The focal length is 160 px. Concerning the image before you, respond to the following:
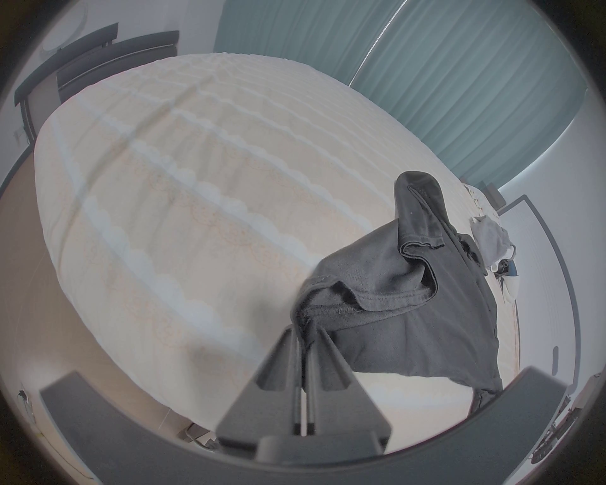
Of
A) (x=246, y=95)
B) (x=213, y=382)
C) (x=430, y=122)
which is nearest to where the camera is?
(x=213, y=382)

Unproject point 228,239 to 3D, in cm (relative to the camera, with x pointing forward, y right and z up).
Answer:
(11.1, -5.3, 0.2)

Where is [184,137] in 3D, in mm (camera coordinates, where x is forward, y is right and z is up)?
(132, -125, 111)

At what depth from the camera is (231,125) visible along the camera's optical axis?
167 mm

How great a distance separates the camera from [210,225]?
0.110m

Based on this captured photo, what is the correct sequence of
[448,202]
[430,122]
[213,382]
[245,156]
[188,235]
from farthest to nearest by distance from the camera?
[430,122]
[448,202]
[245,156]
[188,235]
[213,382]

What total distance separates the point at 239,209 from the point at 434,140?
5.706 ft

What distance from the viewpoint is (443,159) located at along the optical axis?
1110 mm

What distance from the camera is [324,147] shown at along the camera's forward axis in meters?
0.220

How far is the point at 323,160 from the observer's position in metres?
0.203

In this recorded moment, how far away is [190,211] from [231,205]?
0.033 metres

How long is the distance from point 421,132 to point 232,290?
1739 millimetres

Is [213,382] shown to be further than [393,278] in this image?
No

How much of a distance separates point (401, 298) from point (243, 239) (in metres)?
0.150

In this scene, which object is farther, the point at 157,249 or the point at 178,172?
the point at 178,172

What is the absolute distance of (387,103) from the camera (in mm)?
1025

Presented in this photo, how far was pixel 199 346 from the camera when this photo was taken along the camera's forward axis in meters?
0.077

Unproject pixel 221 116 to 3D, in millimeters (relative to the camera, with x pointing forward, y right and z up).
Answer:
(169, -107, 166)

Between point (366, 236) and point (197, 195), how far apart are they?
163mm

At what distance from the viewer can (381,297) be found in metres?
0.128

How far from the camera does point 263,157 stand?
0.530 ft

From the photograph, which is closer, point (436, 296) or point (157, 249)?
point (157, 249)

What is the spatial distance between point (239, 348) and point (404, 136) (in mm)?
893
